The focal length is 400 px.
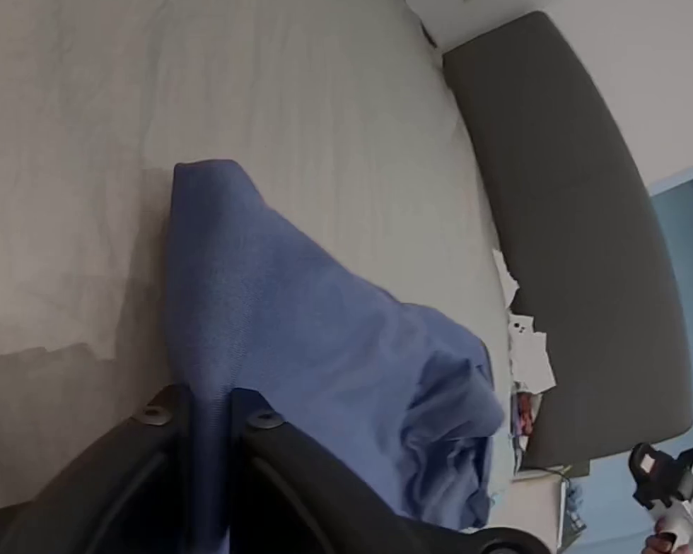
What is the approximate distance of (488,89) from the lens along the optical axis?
133.0 centimetres

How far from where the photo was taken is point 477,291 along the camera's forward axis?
65.8cm

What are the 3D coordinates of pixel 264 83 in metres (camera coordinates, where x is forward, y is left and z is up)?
(0.198, 0.041, 0.105)

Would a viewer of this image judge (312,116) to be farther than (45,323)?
Yes

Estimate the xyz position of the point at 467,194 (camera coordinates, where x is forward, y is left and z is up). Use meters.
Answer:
(0.825, -0.259, 0.161)

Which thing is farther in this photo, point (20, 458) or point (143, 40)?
point (143, 40)

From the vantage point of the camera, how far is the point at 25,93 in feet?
0.255

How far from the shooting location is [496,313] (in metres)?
0.838

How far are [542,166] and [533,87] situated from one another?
0.309 metres

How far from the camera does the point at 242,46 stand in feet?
0.612

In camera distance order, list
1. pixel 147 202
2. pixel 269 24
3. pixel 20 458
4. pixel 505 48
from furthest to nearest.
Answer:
1. pixel 505 48
2. pixel 269 24
3. pixel 147 202
4. pixel 20 458

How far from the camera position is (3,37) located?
7.0cm

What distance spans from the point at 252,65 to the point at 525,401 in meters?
1.065

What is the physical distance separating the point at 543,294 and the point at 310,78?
1.034m

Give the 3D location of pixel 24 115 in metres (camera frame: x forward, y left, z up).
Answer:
(0.077, 0.085, 0.043)

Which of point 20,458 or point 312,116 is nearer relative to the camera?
point 20,458

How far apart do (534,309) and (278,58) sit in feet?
3.501

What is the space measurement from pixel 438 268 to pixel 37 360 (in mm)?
405

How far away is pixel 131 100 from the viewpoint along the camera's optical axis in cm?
11.4

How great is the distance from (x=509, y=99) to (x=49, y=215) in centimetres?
148.8

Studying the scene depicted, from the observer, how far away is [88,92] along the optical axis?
0.321ft

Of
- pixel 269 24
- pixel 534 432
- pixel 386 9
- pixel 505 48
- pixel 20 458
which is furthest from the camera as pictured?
pixel 505 48

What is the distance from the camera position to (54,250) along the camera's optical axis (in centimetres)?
8.4
